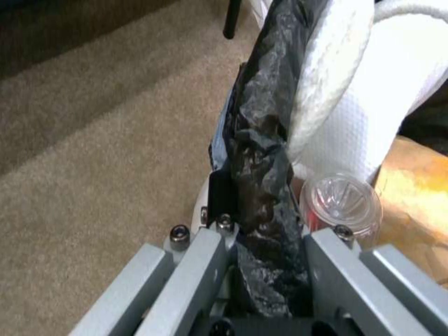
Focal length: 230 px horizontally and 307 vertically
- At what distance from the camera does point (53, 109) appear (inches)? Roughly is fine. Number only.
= 15
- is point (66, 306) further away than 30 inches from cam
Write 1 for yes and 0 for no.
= 0
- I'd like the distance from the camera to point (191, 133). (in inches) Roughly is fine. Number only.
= 16
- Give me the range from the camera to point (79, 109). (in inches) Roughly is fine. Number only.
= 15
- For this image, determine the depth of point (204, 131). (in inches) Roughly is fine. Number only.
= 17
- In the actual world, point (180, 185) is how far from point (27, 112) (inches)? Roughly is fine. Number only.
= 10
